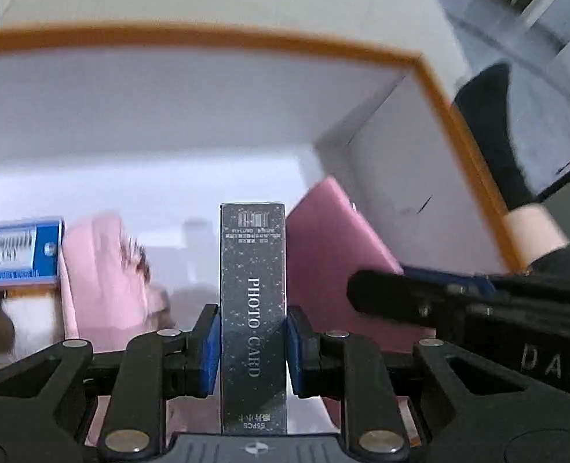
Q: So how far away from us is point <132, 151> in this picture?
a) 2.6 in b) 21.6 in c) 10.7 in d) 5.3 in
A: c)
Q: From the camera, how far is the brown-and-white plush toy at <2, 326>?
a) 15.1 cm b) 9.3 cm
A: a)
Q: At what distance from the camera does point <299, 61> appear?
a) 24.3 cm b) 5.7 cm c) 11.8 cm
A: a)
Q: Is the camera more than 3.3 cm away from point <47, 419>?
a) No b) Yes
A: b)
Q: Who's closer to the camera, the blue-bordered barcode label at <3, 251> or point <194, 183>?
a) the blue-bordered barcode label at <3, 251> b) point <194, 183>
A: a)
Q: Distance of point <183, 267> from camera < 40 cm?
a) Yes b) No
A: a)
